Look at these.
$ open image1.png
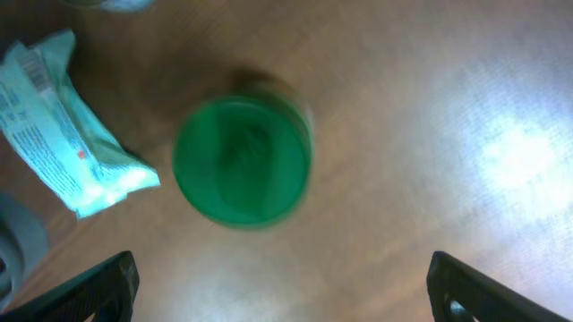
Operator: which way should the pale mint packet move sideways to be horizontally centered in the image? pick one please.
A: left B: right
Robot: B: right
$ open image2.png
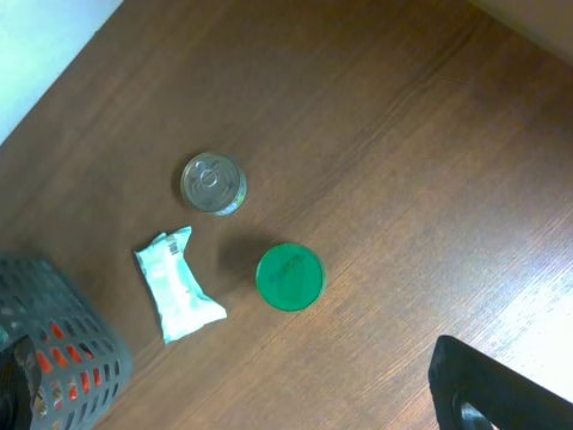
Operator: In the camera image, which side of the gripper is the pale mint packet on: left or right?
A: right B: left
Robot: B: left
